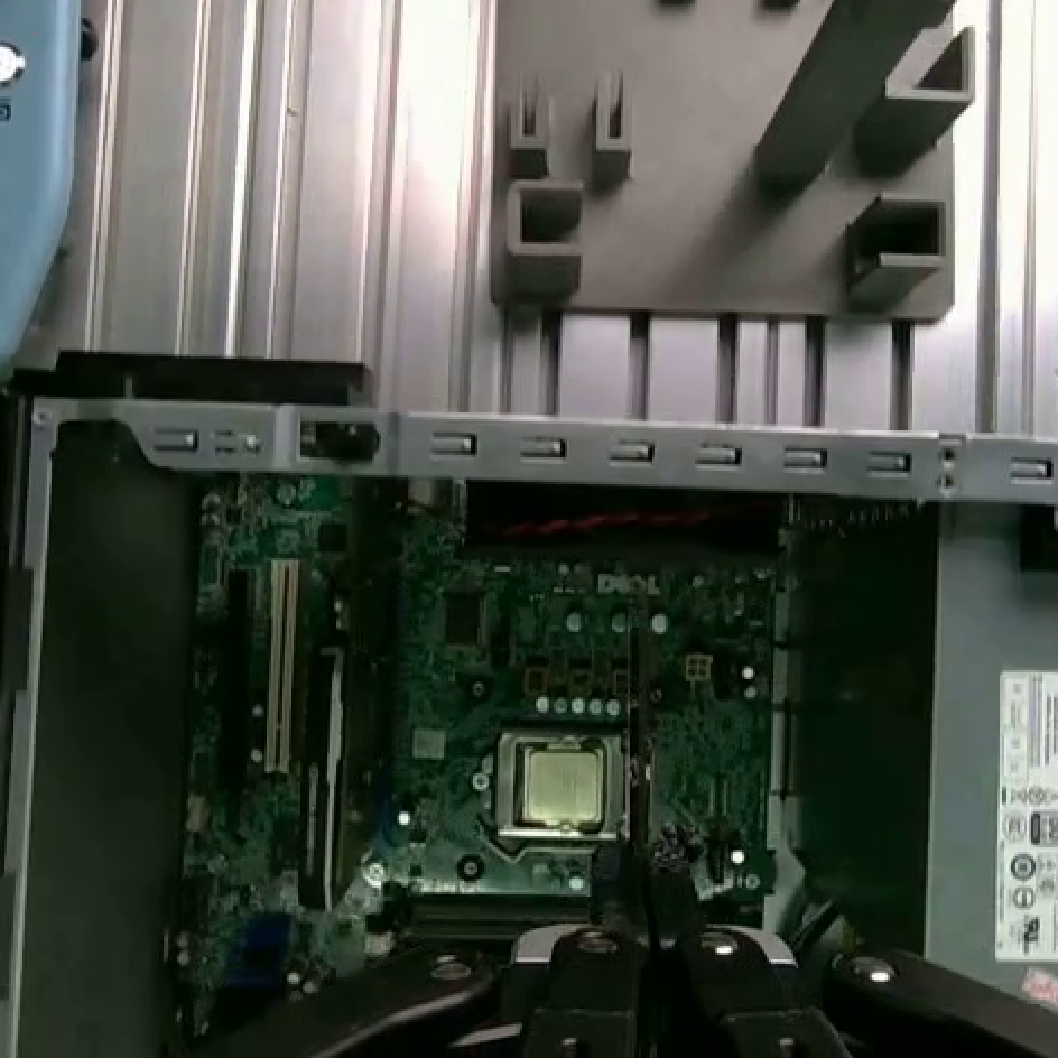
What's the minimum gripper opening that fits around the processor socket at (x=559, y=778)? 5.3 centimetres
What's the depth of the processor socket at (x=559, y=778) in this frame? 36.9 centimetres
